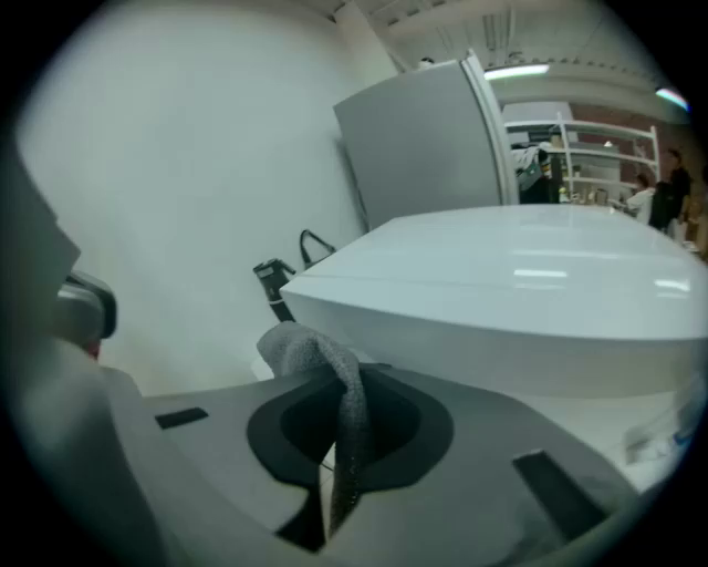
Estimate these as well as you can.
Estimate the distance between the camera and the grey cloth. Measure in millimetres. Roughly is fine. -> 94 millimetres
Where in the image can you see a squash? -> no squash in this image
